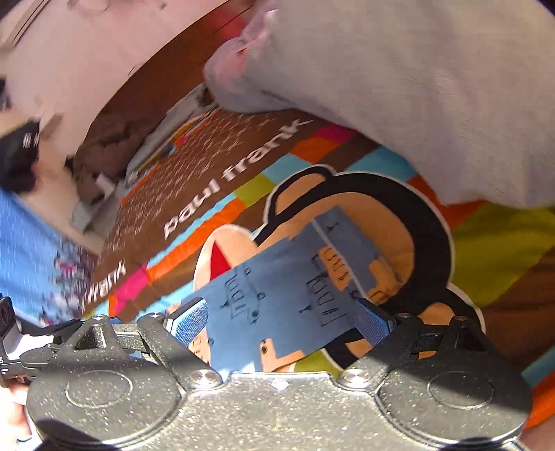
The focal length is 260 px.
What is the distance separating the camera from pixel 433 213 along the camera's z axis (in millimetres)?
217

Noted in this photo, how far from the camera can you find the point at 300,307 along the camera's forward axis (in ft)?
0.798

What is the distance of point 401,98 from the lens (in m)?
0.137

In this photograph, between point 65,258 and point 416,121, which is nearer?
point 416,121

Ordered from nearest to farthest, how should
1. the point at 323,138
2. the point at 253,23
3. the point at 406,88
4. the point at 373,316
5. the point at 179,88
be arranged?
the point at 373,316 < the point at 406,88 < the point at 323,138 < the point at 253,23 < the point at 179,88

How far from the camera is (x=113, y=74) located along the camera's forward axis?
1315 mm

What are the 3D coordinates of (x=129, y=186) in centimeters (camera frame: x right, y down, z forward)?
(-92.2, -31.9, 136.0)

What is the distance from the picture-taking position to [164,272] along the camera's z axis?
458 mm

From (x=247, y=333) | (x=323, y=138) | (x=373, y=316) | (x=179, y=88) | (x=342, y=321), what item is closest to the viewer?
(x=373, y=316)

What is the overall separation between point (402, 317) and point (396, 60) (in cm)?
13.7

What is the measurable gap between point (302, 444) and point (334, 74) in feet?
0.774

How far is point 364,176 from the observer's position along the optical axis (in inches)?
11.99

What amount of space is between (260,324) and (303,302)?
0.165ft

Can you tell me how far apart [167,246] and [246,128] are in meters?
0.395

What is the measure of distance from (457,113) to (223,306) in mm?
299

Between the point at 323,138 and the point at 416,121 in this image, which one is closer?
the point at 416,121

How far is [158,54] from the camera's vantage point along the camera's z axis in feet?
4.271

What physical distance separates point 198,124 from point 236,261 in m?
1.125

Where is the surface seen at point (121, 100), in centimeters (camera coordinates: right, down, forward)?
(-113.2, -98.1, 139.0)

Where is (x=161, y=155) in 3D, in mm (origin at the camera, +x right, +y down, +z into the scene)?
(-673, -471, 1296)

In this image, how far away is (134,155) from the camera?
53.06 inches

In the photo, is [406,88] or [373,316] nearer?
[373,316]

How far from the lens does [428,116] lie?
126mm
